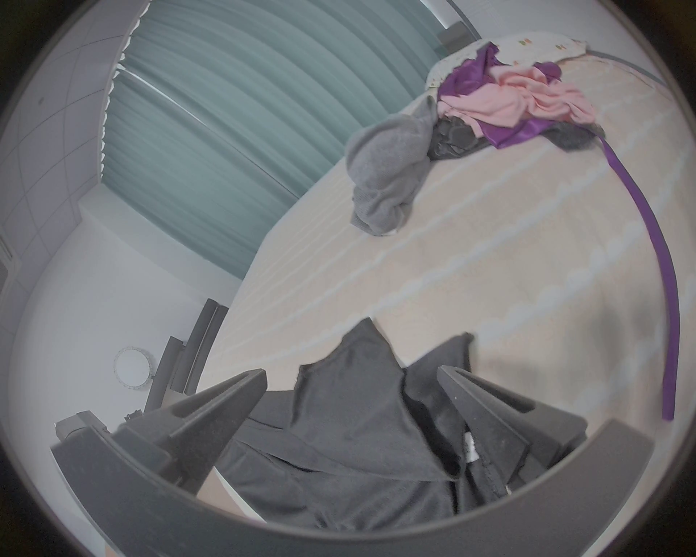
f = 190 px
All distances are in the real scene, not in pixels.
What's the straight distance from pixel (411,330) over to pixel (315,441)?
Answer:
About 15.4 centimetres, straight-line.
How far is pixel (303,132) from where the picture was taken?
Answer:
Maybe 115.3 centimetres.
Estimate depth: pixel (423,156).
Answer:
Pixel (423,156) sits about 27.3 centimetres away.
between pixel (462,327) and pixel (411,330) which is further from camera
Answer:
Farther: pixel (411,330)
Is pixel (248,143) located more distant from the camera compared to pixel (315,441)? Reply YES or NO.
Answer:
YES
